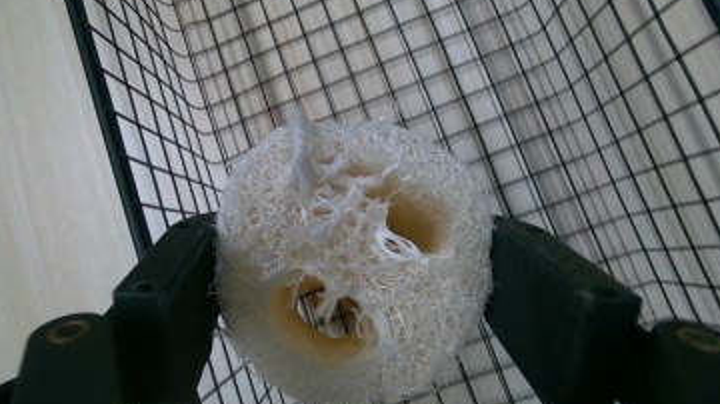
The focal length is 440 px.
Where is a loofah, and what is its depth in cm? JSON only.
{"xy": [355, 227], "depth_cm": 7.6}
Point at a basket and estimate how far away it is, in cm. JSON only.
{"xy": [555, 71], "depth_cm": 17.4}
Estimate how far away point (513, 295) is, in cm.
8.2
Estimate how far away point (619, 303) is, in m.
0.063
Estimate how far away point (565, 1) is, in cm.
17.5
